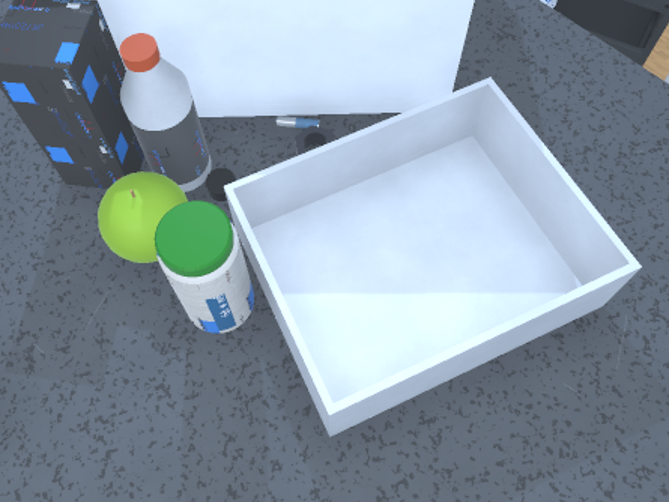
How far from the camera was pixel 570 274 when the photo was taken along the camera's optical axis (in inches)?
24.44

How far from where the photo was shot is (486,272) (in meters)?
0.621

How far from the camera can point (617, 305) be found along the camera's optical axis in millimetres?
612

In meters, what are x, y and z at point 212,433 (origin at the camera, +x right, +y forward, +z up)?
(-0.101, 0.564, -0.149)

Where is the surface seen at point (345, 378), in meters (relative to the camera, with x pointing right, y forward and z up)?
(0.008, 0.581, -0.106)

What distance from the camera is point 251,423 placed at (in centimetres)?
56.7

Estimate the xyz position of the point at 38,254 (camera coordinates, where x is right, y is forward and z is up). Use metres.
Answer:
(-0.287, 0.629, -0.004)

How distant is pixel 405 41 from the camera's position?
0.599 meters

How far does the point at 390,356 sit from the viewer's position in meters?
0.588

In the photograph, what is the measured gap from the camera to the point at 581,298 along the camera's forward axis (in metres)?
0.533

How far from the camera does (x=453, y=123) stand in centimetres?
64.3

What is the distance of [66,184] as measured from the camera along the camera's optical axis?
66.0 cm
